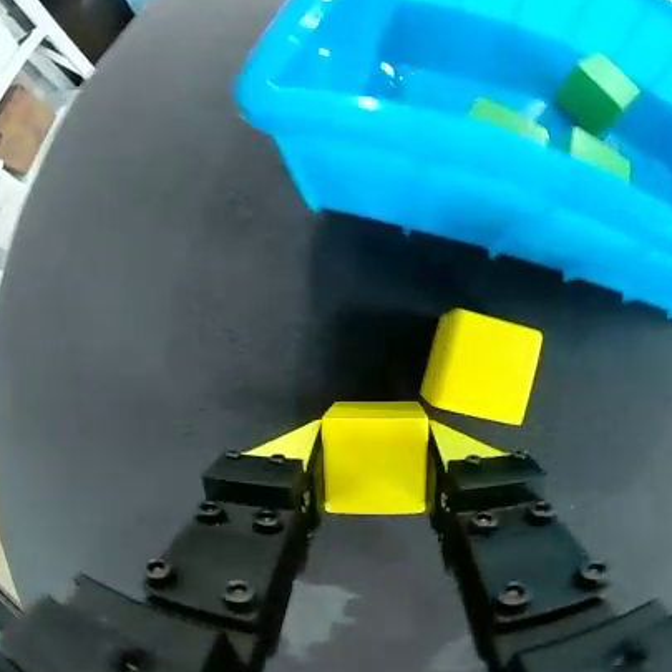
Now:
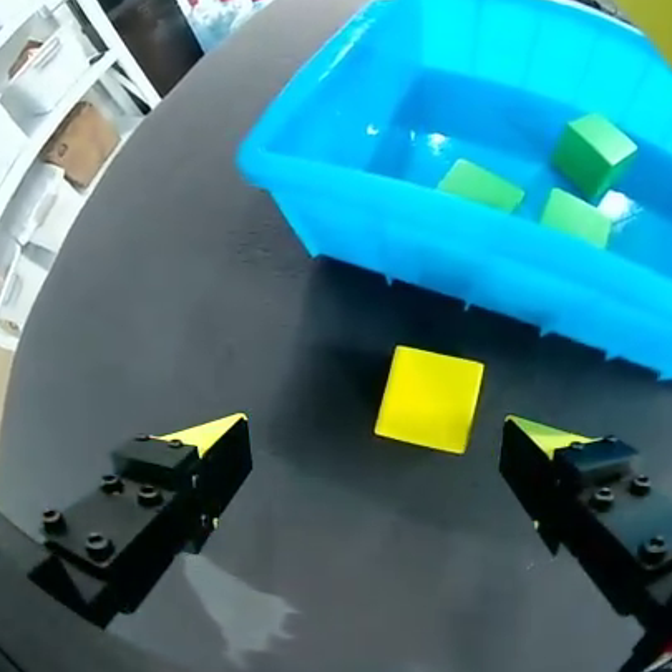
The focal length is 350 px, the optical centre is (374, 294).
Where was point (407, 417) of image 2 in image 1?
[465, 389]
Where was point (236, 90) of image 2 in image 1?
[189, 37]
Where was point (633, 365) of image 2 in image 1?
[647, 306]
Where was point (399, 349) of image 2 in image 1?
[449, 313]
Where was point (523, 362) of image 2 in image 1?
[548, 310]
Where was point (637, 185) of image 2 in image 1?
[633, 126]
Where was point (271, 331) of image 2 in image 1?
[275, 304]
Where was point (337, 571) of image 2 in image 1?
[390, 549]
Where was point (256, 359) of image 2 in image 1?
[263, 339]
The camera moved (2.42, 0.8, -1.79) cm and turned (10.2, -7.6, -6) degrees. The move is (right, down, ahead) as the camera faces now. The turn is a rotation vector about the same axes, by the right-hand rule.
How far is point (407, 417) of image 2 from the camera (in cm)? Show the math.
Match in image 1: (465, 389)
Lens distortion: small
Without the rotation = (465, 389) rotated by (-10.2, 7.6, 6) degrees = (510, 479)
Shift in x = 510 − 407 = 103 px
Pixels from centre = 510 − 374 = 136 px
Depth = (focal length × move right − pixels from centre × move ahead) ÷ shift = (350 × 2.42 − 136 × (-1.79)) ÷ 103 = (847 − (-243.44)) ÷ 103 = 1090.44 ÷ 103 = 10.6 cm
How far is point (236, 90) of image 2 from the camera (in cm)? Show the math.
Match in image 1: (189, 37)
Lens distortion: too large to triangulate
Estimated depth ≈ 22.0 cm
